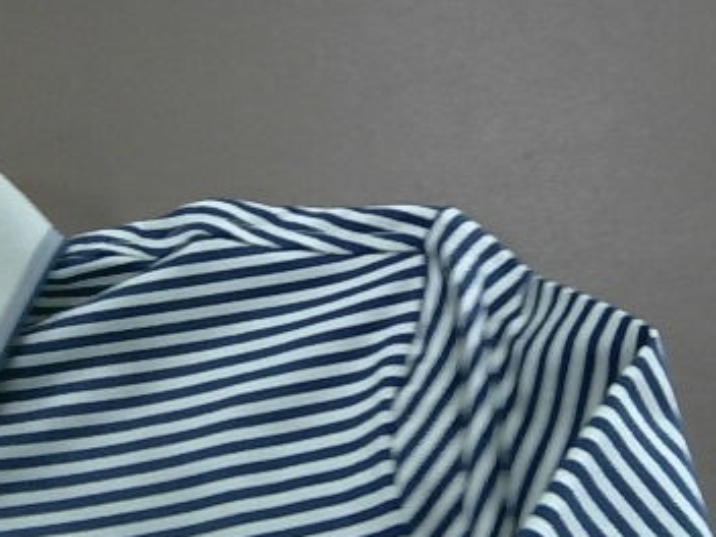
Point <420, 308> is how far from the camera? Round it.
approximately 26 cm

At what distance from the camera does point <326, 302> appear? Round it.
approximately 26 cm

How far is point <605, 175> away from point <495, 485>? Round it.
approximately 10 cm

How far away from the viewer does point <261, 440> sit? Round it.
approximately 25 cm

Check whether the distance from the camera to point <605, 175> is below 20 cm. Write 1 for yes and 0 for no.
0

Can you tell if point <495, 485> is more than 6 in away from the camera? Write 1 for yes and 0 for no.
1

